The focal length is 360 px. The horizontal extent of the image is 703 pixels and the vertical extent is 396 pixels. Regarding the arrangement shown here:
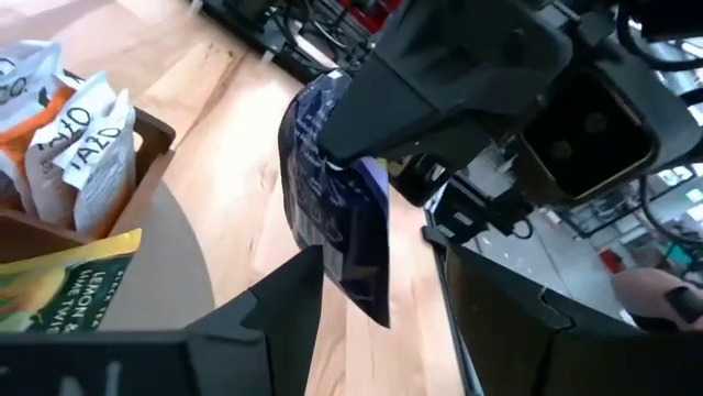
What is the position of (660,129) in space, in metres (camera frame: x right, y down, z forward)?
(0.112, -0.026, 0.128)

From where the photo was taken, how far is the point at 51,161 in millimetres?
150

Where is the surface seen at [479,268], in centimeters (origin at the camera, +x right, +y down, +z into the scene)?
(3.0, 1.6, 8.4)

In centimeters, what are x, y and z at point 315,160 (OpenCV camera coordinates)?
(-1.2, -1.2, 10.8)

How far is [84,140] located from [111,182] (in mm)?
29

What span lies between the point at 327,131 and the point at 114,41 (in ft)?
1.089

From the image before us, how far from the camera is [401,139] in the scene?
0.107 meters

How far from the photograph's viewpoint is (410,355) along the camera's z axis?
12.83 inches

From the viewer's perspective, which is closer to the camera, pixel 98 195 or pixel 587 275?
pixel 98 195

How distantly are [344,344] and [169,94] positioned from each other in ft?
0.899

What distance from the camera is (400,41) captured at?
11.3cm

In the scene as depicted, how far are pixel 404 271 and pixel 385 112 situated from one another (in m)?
0.325

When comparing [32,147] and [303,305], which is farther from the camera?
[32,147]

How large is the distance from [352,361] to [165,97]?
0.282 m

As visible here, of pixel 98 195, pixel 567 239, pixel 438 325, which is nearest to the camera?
pixel 98 195

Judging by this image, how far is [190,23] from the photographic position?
1.413ft

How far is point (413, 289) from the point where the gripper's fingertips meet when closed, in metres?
0.303

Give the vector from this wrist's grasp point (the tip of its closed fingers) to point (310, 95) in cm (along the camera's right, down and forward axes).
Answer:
(-2.4, -5.4, 0.6)

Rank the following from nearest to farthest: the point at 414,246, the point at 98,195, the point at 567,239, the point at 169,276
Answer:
the point at 98,195
the point at 169,276
the point at 414,246
the point at 567,239

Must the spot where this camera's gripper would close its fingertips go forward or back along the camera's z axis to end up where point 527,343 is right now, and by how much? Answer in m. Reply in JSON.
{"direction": "back", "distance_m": 0.045}

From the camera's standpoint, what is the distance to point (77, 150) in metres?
0.152

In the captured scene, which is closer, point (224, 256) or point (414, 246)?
point (224, 256)

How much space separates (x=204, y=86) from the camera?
1.224 feet

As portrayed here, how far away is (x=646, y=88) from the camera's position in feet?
0.439

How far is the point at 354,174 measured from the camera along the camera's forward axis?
0.104 m

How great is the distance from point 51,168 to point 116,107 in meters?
0.046

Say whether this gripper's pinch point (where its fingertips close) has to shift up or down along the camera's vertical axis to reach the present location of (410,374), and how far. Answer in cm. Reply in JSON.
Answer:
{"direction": "down", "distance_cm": 13.3}
